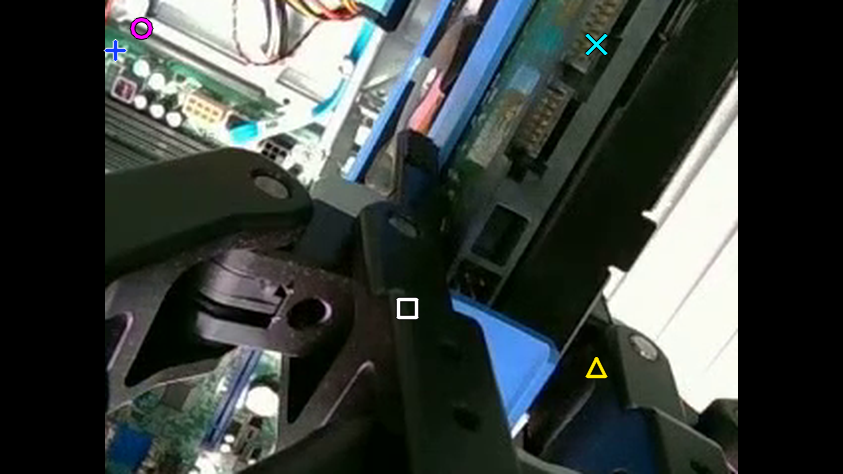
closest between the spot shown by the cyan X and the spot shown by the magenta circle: The spot shown by the cyan X.
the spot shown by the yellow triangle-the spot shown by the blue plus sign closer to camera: The spot shown by the yellow triangle.
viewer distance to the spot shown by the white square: 3.8 inches.
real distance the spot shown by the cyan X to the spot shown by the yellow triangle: 2.0 inches.
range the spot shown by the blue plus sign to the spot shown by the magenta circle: 0.7 inches.
